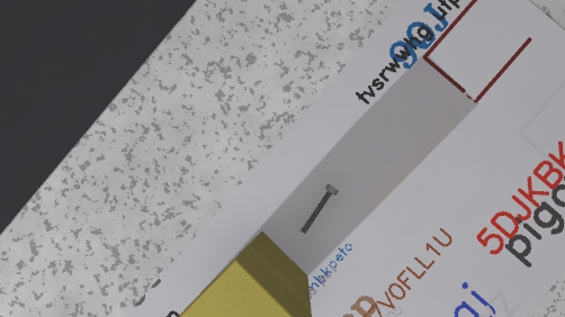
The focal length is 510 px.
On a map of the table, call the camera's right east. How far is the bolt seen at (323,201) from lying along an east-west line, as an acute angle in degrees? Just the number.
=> 55
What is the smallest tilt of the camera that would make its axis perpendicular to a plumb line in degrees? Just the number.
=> 86
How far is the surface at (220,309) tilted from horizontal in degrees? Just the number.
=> 0
